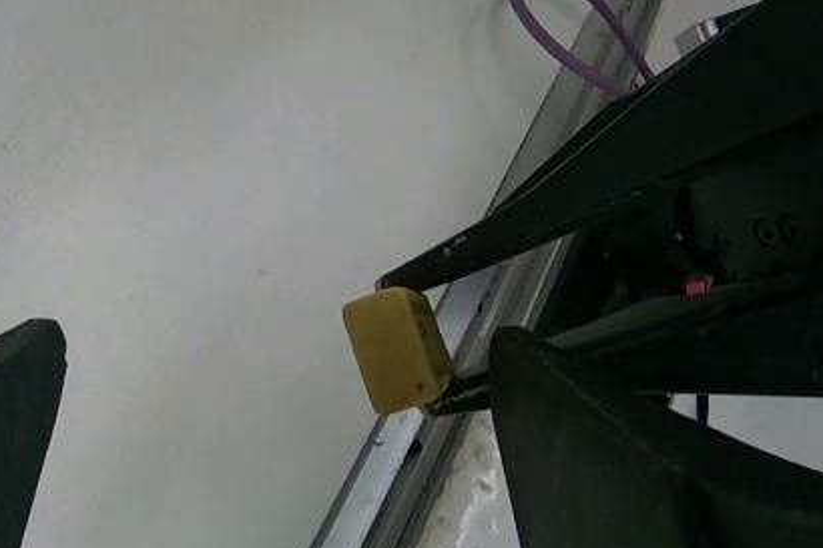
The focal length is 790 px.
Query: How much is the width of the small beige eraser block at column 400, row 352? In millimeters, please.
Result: 16 mm
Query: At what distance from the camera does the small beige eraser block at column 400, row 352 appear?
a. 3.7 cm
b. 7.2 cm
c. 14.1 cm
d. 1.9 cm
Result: c
